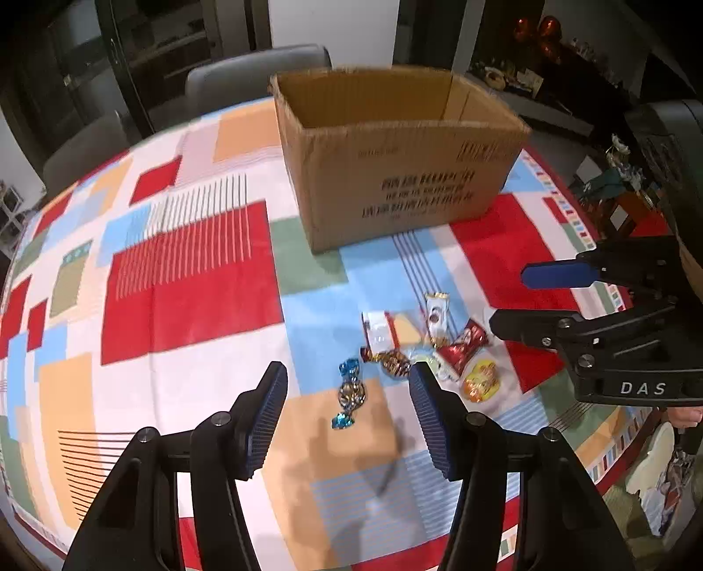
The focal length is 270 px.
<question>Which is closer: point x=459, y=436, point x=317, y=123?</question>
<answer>point x=459, y=436</answer>
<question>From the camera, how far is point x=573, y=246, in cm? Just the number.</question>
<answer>32.0</answer>
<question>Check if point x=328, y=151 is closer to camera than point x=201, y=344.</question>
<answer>yes</answer>
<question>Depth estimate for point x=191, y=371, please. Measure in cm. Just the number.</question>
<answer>23.2</answer>
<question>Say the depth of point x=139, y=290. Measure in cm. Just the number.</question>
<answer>26.6</answer>
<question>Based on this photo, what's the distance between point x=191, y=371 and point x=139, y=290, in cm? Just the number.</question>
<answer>13.8</answer>
